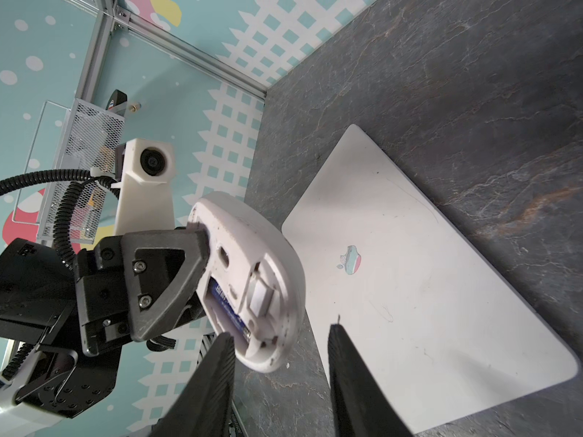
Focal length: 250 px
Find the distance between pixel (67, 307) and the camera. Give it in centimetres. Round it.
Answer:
roughly 19 centimetres
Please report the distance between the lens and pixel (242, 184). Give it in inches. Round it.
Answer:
roughly 30 inches
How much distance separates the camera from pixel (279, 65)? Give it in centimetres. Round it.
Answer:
roughly 65 centimetres
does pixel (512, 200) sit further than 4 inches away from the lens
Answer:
yes
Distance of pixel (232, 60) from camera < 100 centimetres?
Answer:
yes
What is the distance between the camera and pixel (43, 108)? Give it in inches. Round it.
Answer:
roughly 19 inches
